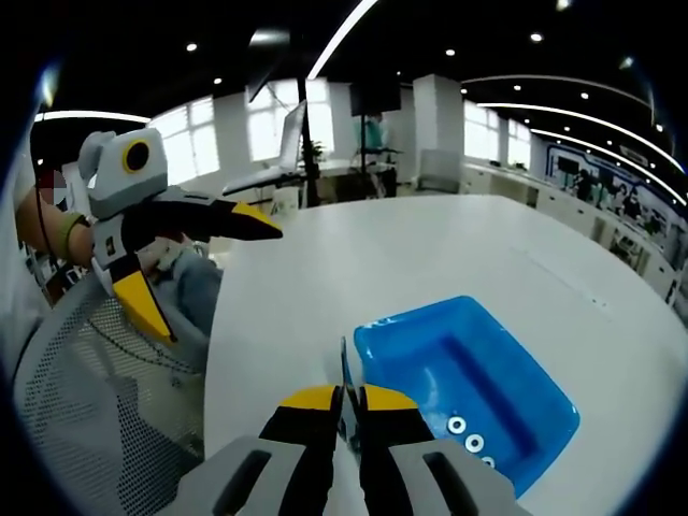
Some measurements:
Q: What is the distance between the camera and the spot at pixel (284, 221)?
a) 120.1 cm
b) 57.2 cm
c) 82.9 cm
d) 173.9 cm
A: b
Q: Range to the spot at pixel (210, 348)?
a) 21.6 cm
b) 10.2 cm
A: a
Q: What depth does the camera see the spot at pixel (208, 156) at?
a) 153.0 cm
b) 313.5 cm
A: b
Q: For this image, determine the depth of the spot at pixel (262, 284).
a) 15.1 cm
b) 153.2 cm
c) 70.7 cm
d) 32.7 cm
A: d
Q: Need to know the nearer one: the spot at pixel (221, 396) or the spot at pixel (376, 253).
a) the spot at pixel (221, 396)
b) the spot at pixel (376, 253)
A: a
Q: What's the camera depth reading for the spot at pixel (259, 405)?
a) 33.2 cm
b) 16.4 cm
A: b
